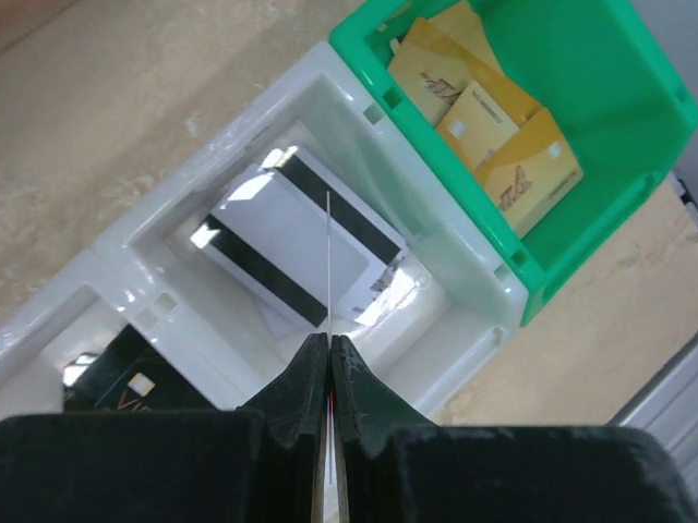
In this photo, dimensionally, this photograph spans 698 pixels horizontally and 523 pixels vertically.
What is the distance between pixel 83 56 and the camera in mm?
235

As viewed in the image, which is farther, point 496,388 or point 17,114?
point 496,388

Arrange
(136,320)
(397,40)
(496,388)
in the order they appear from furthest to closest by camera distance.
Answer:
(496,388) > (397,40) > (136,320)

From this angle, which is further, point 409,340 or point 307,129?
point 409,340

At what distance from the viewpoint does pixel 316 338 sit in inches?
5.36

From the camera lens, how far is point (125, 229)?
6.89 inches

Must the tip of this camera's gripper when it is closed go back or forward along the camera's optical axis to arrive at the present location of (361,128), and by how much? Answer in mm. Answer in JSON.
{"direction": "forward", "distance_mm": 48}

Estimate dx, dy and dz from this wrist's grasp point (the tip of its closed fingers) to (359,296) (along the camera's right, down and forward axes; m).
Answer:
(0.011, -0.008, 0.122)

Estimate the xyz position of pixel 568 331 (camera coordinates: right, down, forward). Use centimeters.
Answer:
(14.5, 4.7, 31.5)

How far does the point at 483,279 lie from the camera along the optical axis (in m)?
0.218

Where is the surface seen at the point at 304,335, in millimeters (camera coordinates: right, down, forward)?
(-25, 42, 267)

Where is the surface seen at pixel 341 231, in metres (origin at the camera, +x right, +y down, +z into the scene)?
(-0.004, -0.017, 0.264)

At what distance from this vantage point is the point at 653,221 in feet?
1.061

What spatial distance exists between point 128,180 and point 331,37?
0.432 feet

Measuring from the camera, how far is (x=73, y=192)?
0.239 meters

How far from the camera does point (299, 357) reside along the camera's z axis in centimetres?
11.7

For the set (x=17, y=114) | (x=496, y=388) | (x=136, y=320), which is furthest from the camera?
(x=496, y=388)

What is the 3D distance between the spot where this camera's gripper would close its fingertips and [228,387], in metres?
0.062

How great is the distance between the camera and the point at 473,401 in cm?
30.4

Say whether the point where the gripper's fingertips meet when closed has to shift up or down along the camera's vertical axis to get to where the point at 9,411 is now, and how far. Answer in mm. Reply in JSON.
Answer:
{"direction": "down", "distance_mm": 50}

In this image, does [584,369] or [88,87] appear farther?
[584,369]

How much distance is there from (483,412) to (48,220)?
277 mm

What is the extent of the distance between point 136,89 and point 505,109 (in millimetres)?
206

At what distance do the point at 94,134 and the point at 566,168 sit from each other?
274mm

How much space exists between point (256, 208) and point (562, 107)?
18.7 centimetres

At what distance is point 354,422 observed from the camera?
0.256 feet

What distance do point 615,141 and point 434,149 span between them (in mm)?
137
